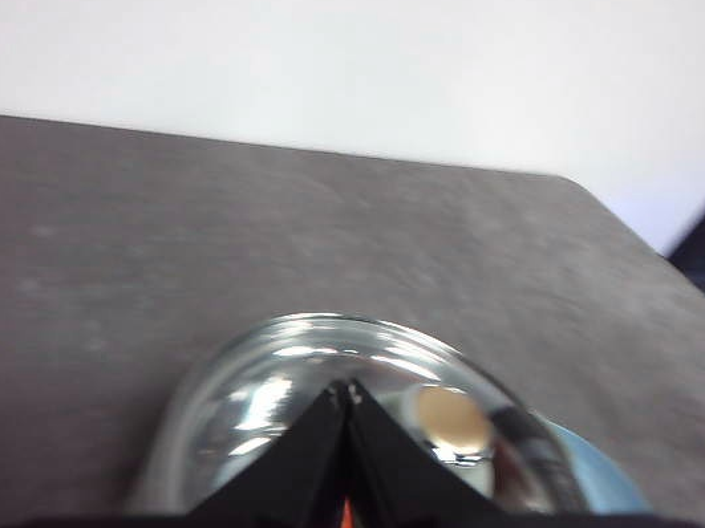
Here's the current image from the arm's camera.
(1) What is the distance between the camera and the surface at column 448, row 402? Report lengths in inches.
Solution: 10.9 in
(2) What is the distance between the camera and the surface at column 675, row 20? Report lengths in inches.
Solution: 37.5 in
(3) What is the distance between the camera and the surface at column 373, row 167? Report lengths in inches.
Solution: 35.7 in
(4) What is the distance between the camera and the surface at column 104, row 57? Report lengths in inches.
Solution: 26.0 in
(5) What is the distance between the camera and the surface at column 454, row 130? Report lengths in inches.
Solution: 37.2 in
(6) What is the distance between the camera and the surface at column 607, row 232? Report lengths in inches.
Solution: 41.1 in
